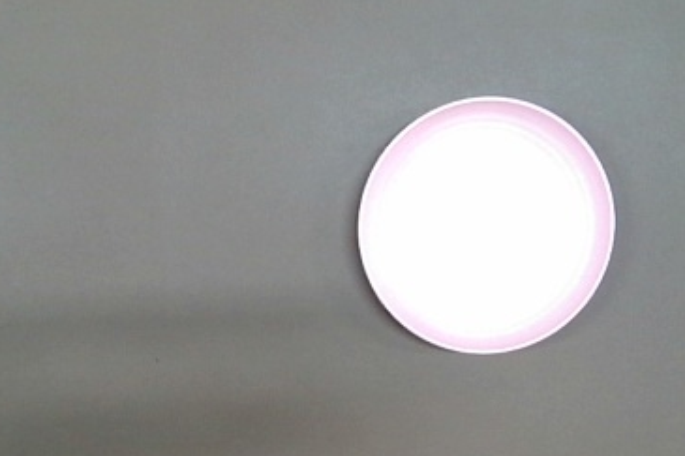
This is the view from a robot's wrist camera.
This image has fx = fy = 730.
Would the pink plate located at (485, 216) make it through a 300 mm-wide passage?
Yes
